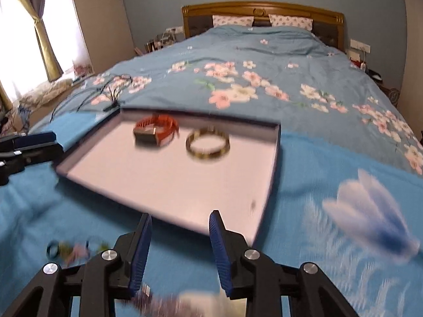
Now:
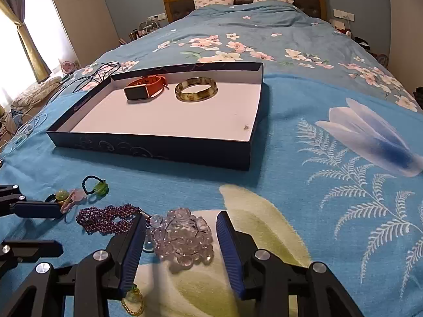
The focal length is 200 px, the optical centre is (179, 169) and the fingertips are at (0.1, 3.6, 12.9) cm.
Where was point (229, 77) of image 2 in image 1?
[244, 132]
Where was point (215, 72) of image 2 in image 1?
[230, 125]
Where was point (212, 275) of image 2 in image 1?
out of view
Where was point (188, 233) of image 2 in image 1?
out of view
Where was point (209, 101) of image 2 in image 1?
[220, 162]
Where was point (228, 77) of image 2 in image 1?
[242, 132]
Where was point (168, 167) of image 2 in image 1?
[171, 242]
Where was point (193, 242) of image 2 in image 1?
out of view
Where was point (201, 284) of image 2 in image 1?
out of view
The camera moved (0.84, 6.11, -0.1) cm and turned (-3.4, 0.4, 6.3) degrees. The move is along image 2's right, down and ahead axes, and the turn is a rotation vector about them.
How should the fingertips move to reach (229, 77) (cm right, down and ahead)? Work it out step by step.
In image 1: (244, 132)
Lens distortion: too large to triangulate
Estimated depth ≈ 27.5 cm
Right of the camera ≈ 7.7 cm
Down from the camera ≈ -14.0 cm
From the fingertips = (right, down, depth) - fingertips = (7.7, -14.0, 27.5) - (0.1, 3.6, 12.9) = (7.6, -17.6, 14.6) cm
Would closing now pinch that exact spot? no
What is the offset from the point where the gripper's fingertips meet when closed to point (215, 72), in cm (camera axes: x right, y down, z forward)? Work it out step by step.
In image 1: (230, 125)
Lens distortion: too large to triangulate
Estimated depth ≈ 28.1 cm
Right of the camera ≈ 5.7 cm
Down from the camera ≈ -15.0 cm
From the fingertips = (right, down, depth) - fingertips = (5.7, -15.0, 28.1) - (0.1, 3.6, 12.9) = (5.6, -18.6, 15.2) cm
Would closing now pinch that exact spot? no
